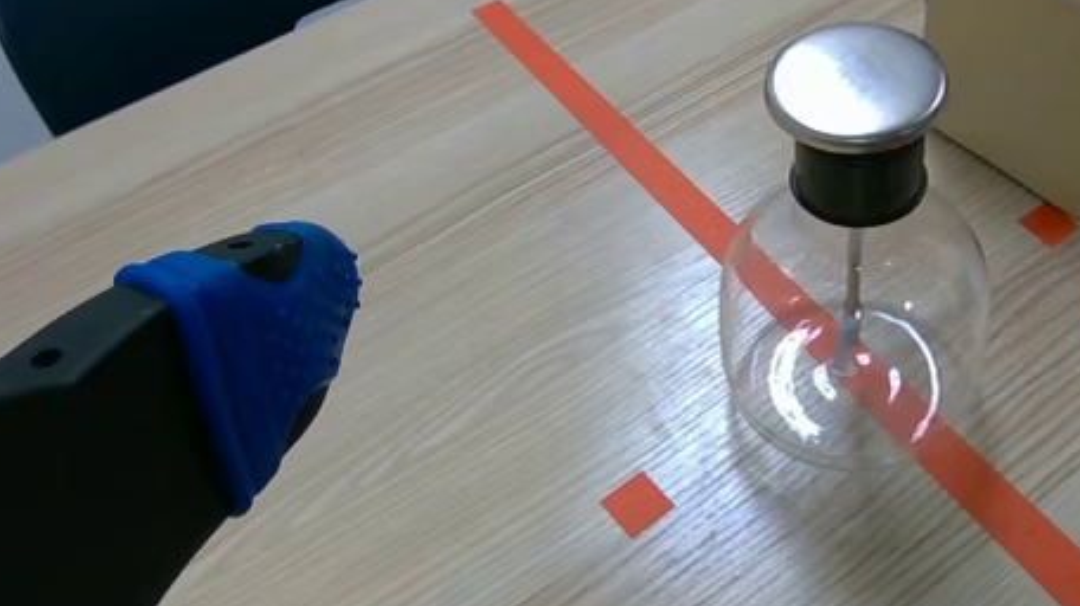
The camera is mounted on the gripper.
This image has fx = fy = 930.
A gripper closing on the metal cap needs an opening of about 4.7 centimeters.
